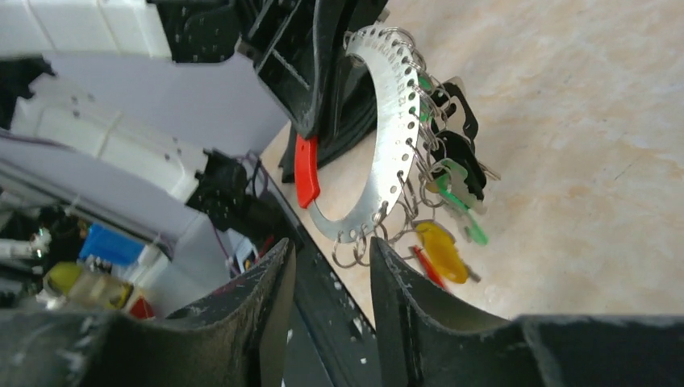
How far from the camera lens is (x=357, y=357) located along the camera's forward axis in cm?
33.8

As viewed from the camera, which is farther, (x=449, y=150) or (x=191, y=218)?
(x=191, y=218)

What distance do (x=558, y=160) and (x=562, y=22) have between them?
0.615 feet

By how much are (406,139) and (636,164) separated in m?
0.219

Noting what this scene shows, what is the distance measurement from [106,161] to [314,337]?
32.2 centimetres

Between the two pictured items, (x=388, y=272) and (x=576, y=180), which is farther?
(x=576, y=180)

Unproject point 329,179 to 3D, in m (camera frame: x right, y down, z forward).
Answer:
(-0.020, -0.026, 0.537)

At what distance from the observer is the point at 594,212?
26.5cm

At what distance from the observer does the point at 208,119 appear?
744mm

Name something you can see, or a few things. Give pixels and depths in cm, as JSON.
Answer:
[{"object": "keys", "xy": [456, 194], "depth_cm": 21.3}]

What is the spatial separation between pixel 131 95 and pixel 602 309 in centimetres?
77.1

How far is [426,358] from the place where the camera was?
0.056 metres

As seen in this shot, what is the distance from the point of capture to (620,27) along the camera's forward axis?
33.2cm

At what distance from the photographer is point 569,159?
0.985 feet

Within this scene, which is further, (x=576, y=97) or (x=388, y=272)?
(x=576, y=97)

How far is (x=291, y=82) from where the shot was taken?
0.792ft

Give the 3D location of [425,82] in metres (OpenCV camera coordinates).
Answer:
(0.042, -0.057, 0.174)

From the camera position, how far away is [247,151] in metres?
0.810
